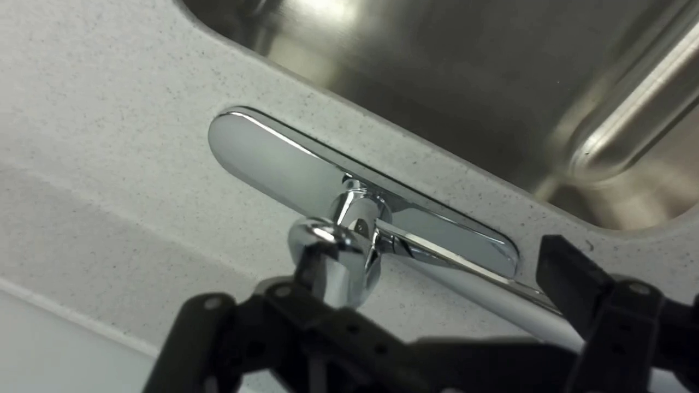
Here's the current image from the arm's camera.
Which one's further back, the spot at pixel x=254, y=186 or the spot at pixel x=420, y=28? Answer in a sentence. Comparing the spot at pixel x=420, y=28 and the spot at pixel x=254, y=186, the more distant object is the spot at pixel x=420, y=28.
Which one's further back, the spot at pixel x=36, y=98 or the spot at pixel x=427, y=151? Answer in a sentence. Comparing the spot at pixel x=427, y=151 and the spot at pixel x=36, y=98, the more distant object is the spot at pixel x=36, y=98.
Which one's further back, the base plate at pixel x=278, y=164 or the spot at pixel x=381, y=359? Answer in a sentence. Comparing the spot at pixel x=381, y=359 and the base plate at pixel x=278, y=164, the more distant object is the base plate at pixel x=278, y=164.
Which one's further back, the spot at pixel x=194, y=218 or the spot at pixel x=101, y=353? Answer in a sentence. Comparing the spot at pixel x=101, y=353 and the spot at pixel x=194, y=218, the more distant object is the spot at pixel x=194, y=218.
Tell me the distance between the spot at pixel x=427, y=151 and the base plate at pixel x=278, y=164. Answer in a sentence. The real-world distance between the spot at pixel x=427, y=151 and the base plate at pixel x=278, y=164 is approximately 4.2 inches.
